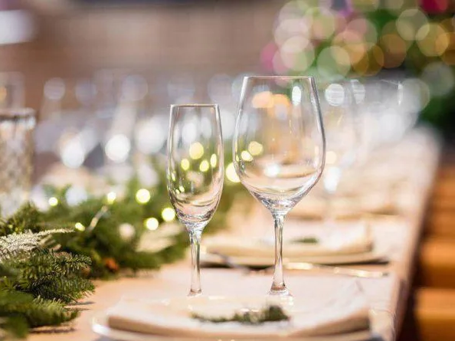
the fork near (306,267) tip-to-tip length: 21 cm
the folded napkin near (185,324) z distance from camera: 124 cm
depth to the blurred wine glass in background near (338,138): 198 cm
